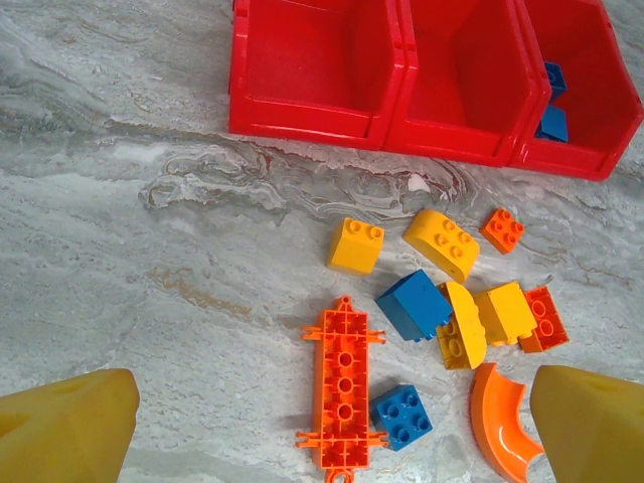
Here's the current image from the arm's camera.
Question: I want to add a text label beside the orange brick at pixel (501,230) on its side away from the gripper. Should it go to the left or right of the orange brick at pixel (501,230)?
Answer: right

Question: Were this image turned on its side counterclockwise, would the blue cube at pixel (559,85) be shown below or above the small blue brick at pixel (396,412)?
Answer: above

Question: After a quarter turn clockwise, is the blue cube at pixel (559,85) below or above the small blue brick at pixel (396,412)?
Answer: below

